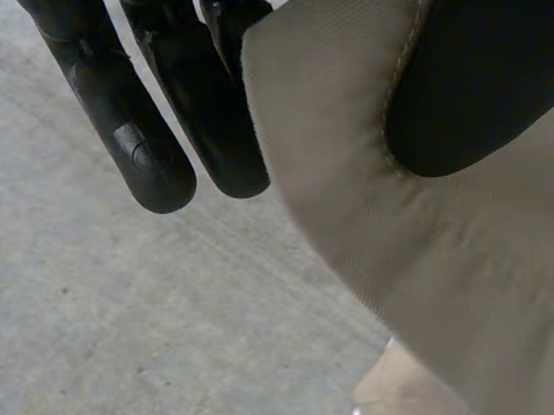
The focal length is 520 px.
Estimate depth: pixel (147, 407). A rough figure will do. Say it as you would aloud. fifty-one centimetres
What's the camera's distance to pixel (97, 157)? A rough figure will do. Say it as you would aloud. fifty-six centimetres
I want to know how far pixel (147, 407) is from pixel (97, 157). A rough figure will do. Say it as you would aloud. twenty-six centimetres
Could you estimate how far pixel (277, 300) is from the camera? A rough figure will do. Say it as you would aloud. fifty-seven centimetres
Where along the depth axis is pixel (259, 272), counting from the camera? A rough figure will do. Say it as you would aloud. fifty-seven centimetres
What's the depth to pixel (306, 333)? A rough figure will do. Say it as you would aloud. fifty-seven centimetres
